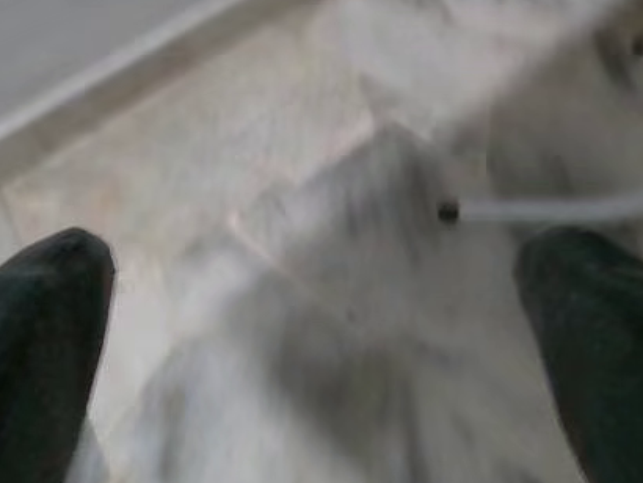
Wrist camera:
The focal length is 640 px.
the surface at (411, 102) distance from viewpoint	104 cm
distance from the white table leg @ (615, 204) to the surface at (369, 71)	47 cm
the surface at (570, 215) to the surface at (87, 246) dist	81 cm
